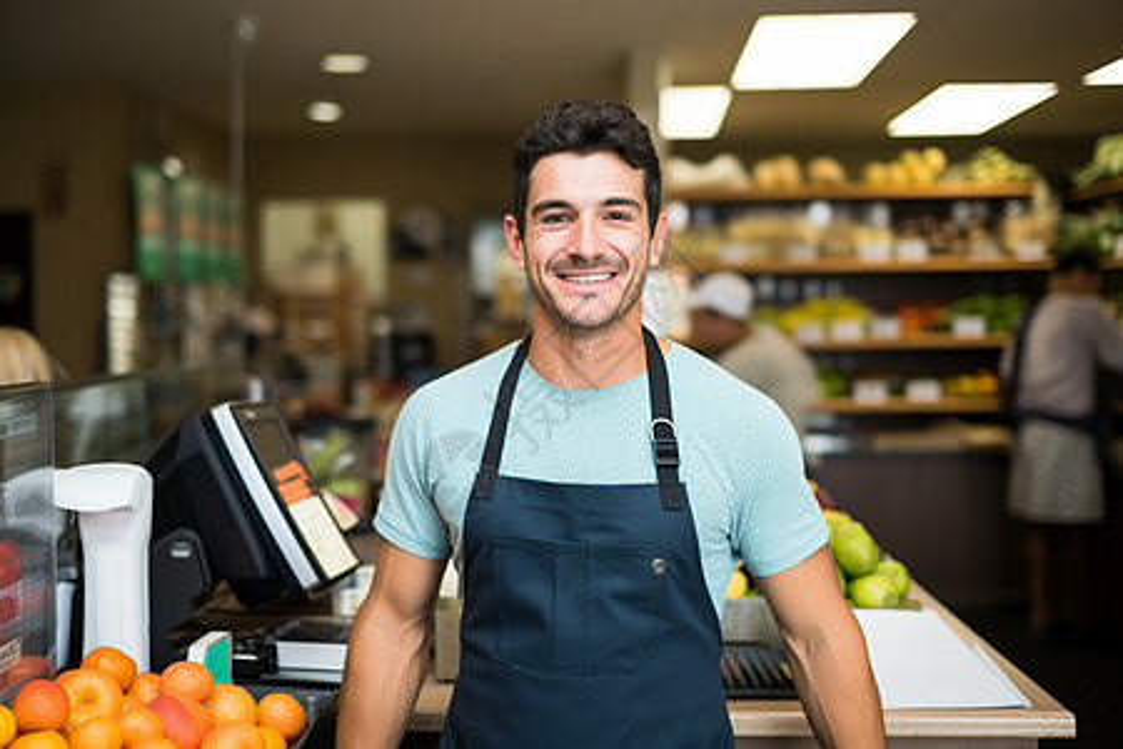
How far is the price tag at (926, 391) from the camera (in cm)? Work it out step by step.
Edges: (904, 390), (943, 390)
Real size ≈ 21.3 cm
Size in pixels = 943 - 904 = 39 px
Focal length ≈ 1140 px
Distance from the camera = focal length * real size / size in pixels = 1140 * 21.3 / 39 = 622.6 cm
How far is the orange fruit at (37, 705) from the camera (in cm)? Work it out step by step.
Edges: (11, 706), (70, 706)
Real size ≈ 7.6 cm
Size in pixels = 70 - 11 = 59 px
Distance from the camera = focal length * real size / size in pixels = 1140 * 7.6 / 59 = 146.8 cm
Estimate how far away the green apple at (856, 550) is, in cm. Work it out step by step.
Edges: (853, 521), (853, 579)
Real size ≈ 11.6 cm
Size in pixels = 579 - 521 = 58 px
Distance from the camera = focal length * real size / size in pixels = 1140 * 11.6 / 58 = 228.0 cm
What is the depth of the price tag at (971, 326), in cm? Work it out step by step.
Edges: (950, 326), (987, 326)
Real size ≈ 19.9 cm
Size in pixels = 987 - 950 = 37 px
Distance from the camera = focal length * real size / size in pixels = 1140 * 19.9 / 37 = 613.1 cm
